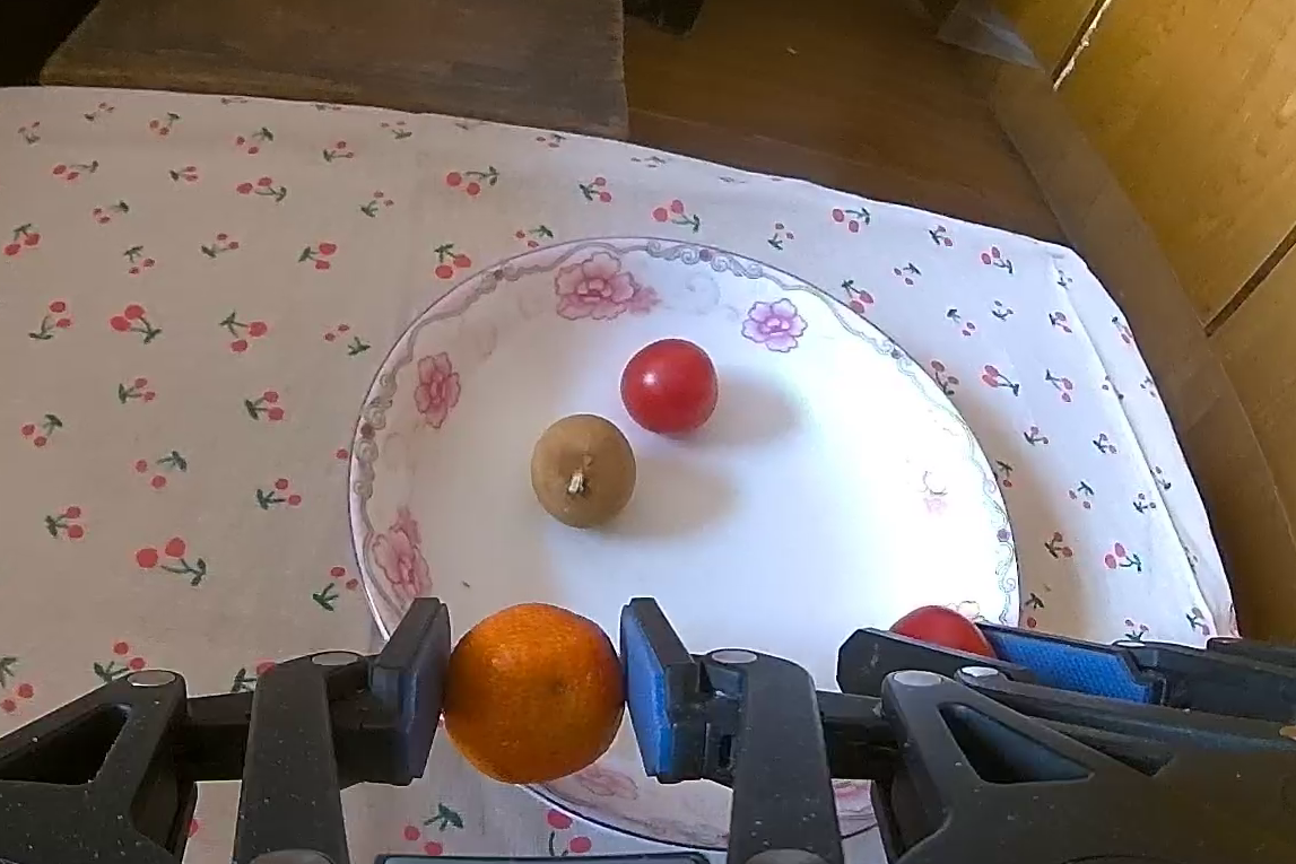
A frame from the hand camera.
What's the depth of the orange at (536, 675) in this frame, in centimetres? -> Approximately 13.4 centimetres.
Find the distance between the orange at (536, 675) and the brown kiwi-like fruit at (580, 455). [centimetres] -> About 9.1 centimetres.
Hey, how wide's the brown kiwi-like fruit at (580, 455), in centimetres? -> 2.7 centimetres, roughly.
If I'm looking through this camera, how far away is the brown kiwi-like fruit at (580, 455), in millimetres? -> 218 millimetres or so.
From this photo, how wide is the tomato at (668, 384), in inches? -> Around 1.1 inches, I'd say.
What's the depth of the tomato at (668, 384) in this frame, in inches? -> Looks like 9.5 inches.
